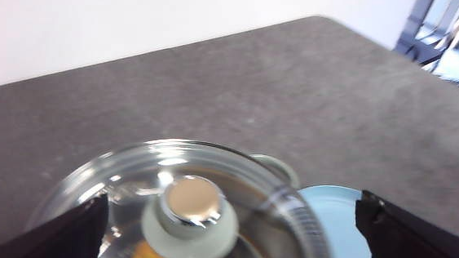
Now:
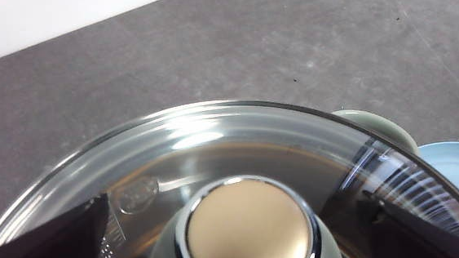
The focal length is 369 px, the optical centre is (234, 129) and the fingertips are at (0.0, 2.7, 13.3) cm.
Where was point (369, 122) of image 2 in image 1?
[271, 163]
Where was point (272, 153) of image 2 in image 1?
[216, 177]
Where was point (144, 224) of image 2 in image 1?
[126, 216]
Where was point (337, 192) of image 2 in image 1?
[255, 207]
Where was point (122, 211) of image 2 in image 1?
[115, 203]
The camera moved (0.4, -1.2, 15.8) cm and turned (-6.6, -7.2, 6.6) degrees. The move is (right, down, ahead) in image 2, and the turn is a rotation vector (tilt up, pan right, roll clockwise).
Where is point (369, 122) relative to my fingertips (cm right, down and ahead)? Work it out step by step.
Match in image 1: (271, 163)
Lens distortion: small
Corrected for the turn = (271, 163) rotated by (6.6, 7.2, -6.6) degrees = (320, 113)
Disparity in x = 320 − 369 = -49 px
Pixels from centre = 320 − 234 = 86 px
Depth = (focal length × move right − pixels from centre × move ahead) / disparity = (369 × 0.4 − 86 × 15.8) / (-49) = (147.6 − 1358.8) / (-49) = -1211.2 / (-49) = 24.7 cm
Right of the camera = (x − centre x) × depth / focal length = (369 − 234) × 24.7 / 369 = 9.0 cm
Down from the camera = (y − centre y) × depth / focal length = (122 − 129) × 24.7 / 369 = -0.5 cm
From the fingertips = (right, down, depth) − fingertips = (9.0, -0.5, 24.7) − (0.0, 2.7, 13.3) = (9.0, -3.2, 11.4) cm
Would the fingertips close on that exact spot? no
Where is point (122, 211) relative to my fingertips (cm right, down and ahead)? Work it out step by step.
Match in image 1: (115, 203)
Lens distortion: small
Corrected for the turn = (115, 203) rotated by (6.6, 7.2, -6.6) degrees = (172, 168)
Disparity in x = 172 − 122 = 50 px
Pixels from centre = 172 − 234 = -62 px
Depth = (focal length × move right − pixels from centre × move ahead) / disparity = (369 × 0.4 − (-62) × 15.8) / 50 = (147.6 − (-979.6)) / 50 = 1127.2 / 50 = 22.5 cm
Right of the camera = (x − centre x) × depth / focal length = (122 − 234) × 22.5 / 369 = -6.8 cm
Down from the camera = (y − centre y) × depth / focal length = (211 − 129) × 22.5 / 369 = 5.0 cm
From the fingertips = (right, down, depth) − fingertips = (-6.8, 5.0, 22.5) − (0.0, 2.7, 13.3) = (-6.8, 2.3, 9.2) cm
Would the fingertips close on that exact spot? no
